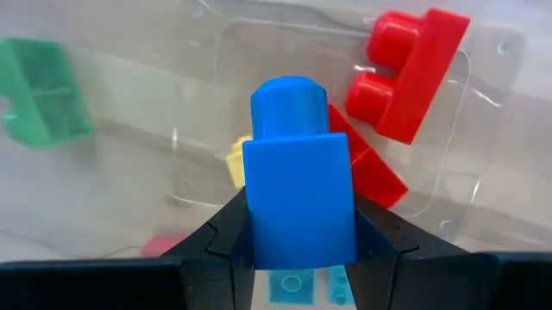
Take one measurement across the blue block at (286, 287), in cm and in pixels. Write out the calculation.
Actual size ~ 3.1 cm
Opposite edges: (268, 287), (314, 287)
Size in the image = 314 - 268 = 46 px
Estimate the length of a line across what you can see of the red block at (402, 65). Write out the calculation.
Actual size ~ 4.1 cm
Opposite edges: (366, 49), (439, 83)
Size in the image = sqrt((439 - 366)**2 + (83 - 49)**2) = 81 px
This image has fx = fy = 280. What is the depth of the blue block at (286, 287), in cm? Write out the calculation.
Distance = focal length * actual size / size in the image = 280 * 3.1 / 46 = 18.9 cm
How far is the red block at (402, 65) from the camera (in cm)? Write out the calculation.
Distance = focal length * actual size / size in the image = 280 * 4.1 / 81 = 14.2 cm
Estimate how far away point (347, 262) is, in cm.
8.3
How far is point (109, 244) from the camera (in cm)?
22.5
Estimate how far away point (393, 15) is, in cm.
14.2
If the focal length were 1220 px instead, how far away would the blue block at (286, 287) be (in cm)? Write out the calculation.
Distance = focal length * actual size / size in the image = 1220 * 3.1 / 46 = 82.2 cm
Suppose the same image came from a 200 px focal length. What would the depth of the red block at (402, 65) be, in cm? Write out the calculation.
Distance = focal length * actual size / size in the image = 200 * 4.1 / 81 = 10.1 cm
